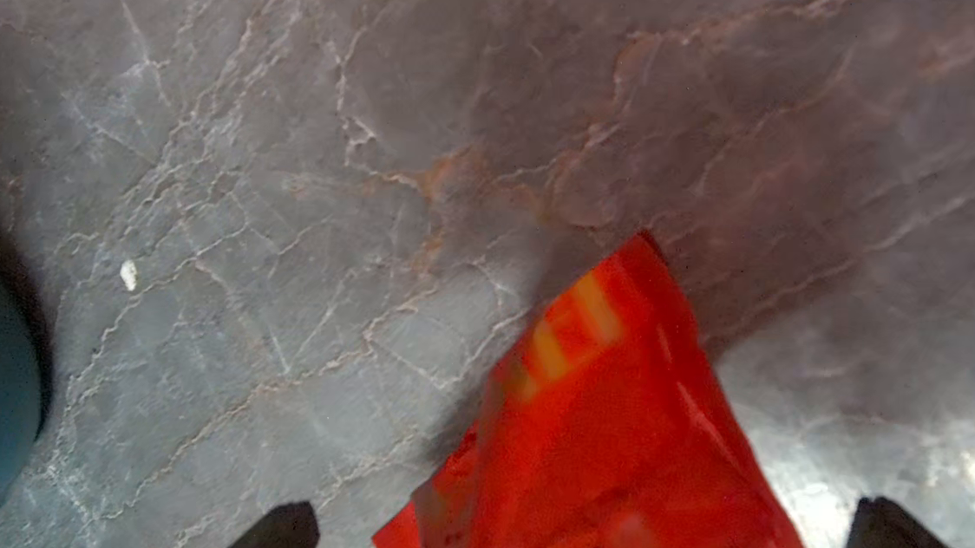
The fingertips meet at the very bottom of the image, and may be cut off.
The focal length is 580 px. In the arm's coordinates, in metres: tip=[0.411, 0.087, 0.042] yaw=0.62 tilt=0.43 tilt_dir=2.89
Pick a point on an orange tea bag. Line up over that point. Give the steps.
Orange tea bag: pixel (598, 493)
Where the gripper would land: (578, 541)
Error right in the picture ≈ 0.005 m
Error up in the picture ≈ 0.012 m
Picture right, in the arm's axes = (cos(yaw), sin(yaw)) = (cos(0.62), sin(0.62)) = (0.814, 0.581)
Picture up, in the arm's axes = (-sin(yaw), cos(yaw)) = (-0.581, 0.814)
Move = error right * picture right + error up * picture up = 0.005 * (0.814, 0.581) + 0.012 * (-0.581, 0.814) = (-0.003, 0.013) m
Target = tip + move = (0.411, 0.087) + (-0.003, 0.013) = (0.408, 0.100) m
Length of the move = sqrt((-0.003)^2 + 0.013^2) = 0.013 m
Lined up to begin with (within 0.02 m)? 0.013 < 0.02, so yes
